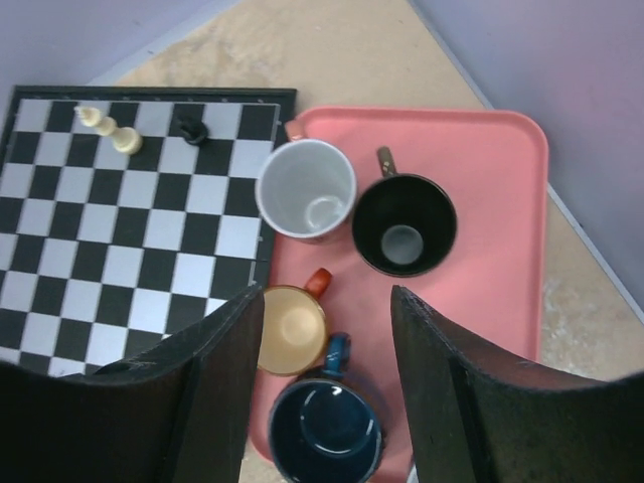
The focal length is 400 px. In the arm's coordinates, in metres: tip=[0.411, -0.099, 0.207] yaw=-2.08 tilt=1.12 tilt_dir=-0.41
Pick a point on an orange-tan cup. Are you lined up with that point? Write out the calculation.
Orange-tan cup: pixel (296, 332)
Going straight down, the gripper lands at: (374, 320)
Offset right in the image ≈ -0.050 m
Offset up in the image ≈ -0.011 m
Image right, in the arm's axes = (cos(yaw), sin(yaw)) = (cos(-2.08), sin(-2.08)) = (-0.487, -0.873)
Image up, in the arm's axes = (-sin(yaw), cos(yaw)) = (0.873, -0.487)
Move = offset right × image right + offset up × image up = -0.050 × (-0.487, -0.873) + (-0.011) × (0.873, -0.487) = (0.015, 0.049) m
New position = tip + move = (0.411, -0.099) + (0.015, 0.049) = (0.426, -0.050) m
Distance to move = √(0.015² + 0.049²) = 0.051 m
Lined up (within 0.02 m)? 0.051 ≥ 0.02, so no
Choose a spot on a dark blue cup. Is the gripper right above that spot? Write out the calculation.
Dark blue cup: pixel (325, 430)
Going straight down, the gripper lands at: (374, 320)
Offset right in the image ≈ -0.041 m
Offset up in the image ≈ -0.086 m
Image right, in the arm's axes = (cos(yaw), sin(yaw)) = (cos(-2.08), sin(-2.08)) = (-0.487, -0.873)
Image up, in the arm's axes = (-sin(yaw), cos(yaw)) = (0.873, -0.487)
Move = offset right × image right + offset up × image up = -0.041 × (-0.487, -0.873) + (-0.086) × (0.873, -0.487) = (-0.055, 0.078) m
New position = tip + move = (0.411, -0.099) + (-0.055, 0.078) = (0.356, -0.021) m
Distance to move = √((-0.055)² + 0.078²) = 0.095 m
Lined up (within 0.02 m)? 0.095 ≥ 0.02, so no
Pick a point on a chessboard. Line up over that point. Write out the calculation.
Chessboard: pixel (124, 249)
Going straight down, the gripper lands at: (374, 320)
Offset right in the image ≈ -0.222 m
Offset up in the image ≈ 0.064 m
Image right, in the arm's axes = (cos(yaw), sin(yaw)) = (cos(-2.08), sin(-2.08)) = (-0.487, -0.873)
Image up, in the arm's axes = (-sin(yaw), cos(yaw)) = (0.873, -0.487)
Move = offset right × image right + offset up × image up = -0.222 × (-0.487, -0.873) + 0.064 × (0.873, -0.487) = (0.164, 0.163) m
New position = tip + move = (0.411, -0.099) + (0.164, 0.163) = (0.575, 0.064) m
Distance to move = √(0.164² + 0.163²) = 0.231 m
Lined up before the move (within 0.02 m)? 0.231 ≥ 0.02, so no
